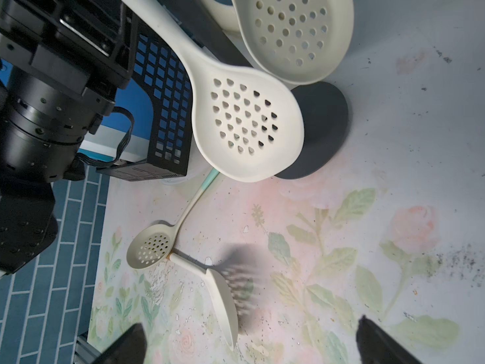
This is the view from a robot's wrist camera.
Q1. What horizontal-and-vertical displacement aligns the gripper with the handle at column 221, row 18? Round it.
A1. left 2cm, up 14cm

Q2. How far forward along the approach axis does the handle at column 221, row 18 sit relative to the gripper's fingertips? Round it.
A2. 17cm

